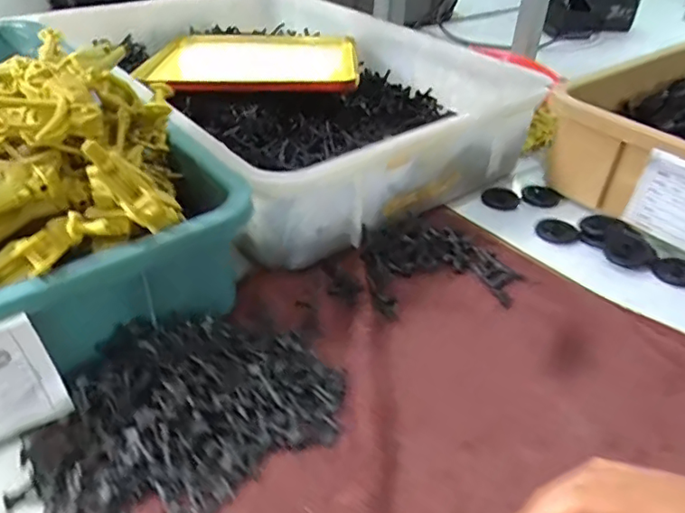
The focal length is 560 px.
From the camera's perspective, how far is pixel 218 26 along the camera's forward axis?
33.06 inches

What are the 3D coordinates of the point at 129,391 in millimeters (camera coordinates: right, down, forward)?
(-126, 80, 333)

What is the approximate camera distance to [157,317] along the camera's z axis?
1.168 ft

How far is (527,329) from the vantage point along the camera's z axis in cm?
42.0

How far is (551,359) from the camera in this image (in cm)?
39.4

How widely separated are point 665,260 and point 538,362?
0.196 meters

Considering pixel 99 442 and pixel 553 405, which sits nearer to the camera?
pixel 99 442

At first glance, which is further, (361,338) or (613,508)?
(361,338)

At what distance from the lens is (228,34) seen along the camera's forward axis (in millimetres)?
835

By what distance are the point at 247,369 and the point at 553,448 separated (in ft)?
0.630

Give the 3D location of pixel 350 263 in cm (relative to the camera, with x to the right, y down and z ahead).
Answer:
(0.6, 0.6, 46.9)

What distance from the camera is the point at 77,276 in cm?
30.5

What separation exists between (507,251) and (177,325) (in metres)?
0.284

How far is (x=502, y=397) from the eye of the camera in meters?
0.366

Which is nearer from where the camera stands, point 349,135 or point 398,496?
point 398,496

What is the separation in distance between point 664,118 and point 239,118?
0.504 m

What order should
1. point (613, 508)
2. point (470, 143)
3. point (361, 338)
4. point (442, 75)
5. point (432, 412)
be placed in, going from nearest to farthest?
point (613, 508) → point (432, 412) → point (361, 338) → point (470, 143) → point (442, 75)

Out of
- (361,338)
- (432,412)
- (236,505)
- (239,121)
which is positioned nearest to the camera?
(236,505)

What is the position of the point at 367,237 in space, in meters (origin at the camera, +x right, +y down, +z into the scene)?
(0.021, -0.016, 0.481)

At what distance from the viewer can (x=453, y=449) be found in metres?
0.338

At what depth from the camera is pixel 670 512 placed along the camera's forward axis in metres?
0.270

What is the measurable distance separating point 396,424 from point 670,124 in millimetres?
515

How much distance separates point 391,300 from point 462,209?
175 mm
